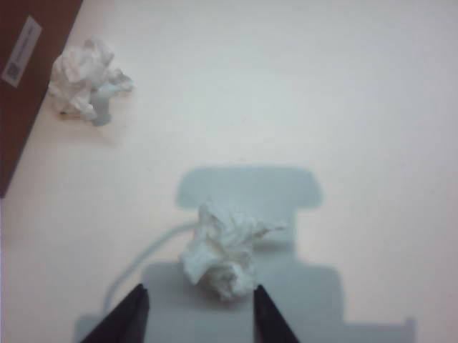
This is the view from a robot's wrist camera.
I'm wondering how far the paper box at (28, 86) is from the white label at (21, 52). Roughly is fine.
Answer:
21 mm.
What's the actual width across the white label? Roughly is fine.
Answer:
11 mm.
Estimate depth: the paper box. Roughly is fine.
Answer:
204 mm.
